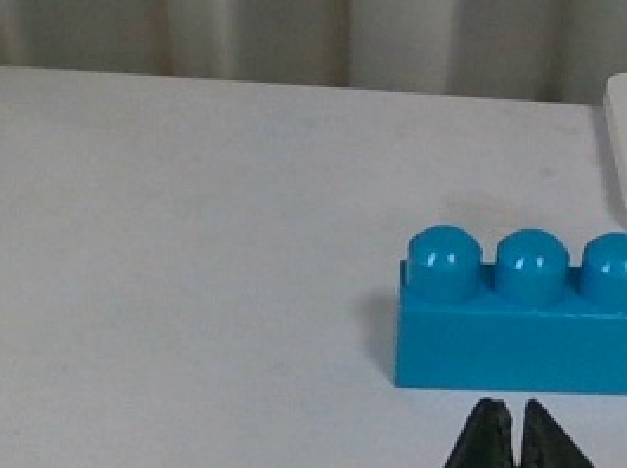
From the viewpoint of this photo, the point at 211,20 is 0.625 m away.
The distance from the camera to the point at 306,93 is 0.601 m.
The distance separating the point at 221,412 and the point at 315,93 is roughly 0.297 m.
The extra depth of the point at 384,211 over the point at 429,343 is 0.129 m.
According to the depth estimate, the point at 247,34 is 0.635 m from the camera.
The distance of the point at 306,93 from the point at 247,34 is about 0.068 m.
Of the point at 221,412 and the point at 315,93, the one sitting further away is the point at 315,93.
